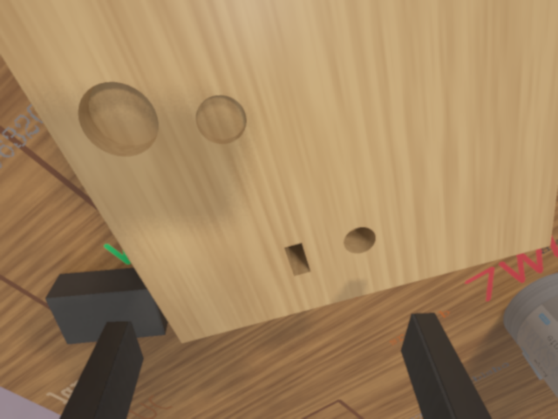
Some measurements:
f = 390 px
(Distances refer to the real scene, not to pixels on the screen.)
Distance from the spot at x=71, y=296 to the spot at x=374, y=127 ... 16.4 centimeters
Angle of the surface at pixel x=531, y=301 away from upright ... 0 degrees
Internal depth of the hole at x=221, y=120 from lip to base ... 0.4 centimeters
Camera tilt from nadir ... 32 degrees
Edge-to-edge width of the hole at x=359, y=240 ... 1.1 centimeters
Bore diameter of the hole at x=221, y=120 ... 1.3 centimeters
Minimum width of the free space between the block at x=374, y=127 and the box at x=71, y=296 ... 2.7 centimeters
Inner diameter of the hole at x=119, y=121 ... 2.0 centimeters
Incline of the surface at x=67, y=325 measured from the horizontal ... 0 degrees
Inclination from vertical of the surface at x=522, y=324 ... 1 degree
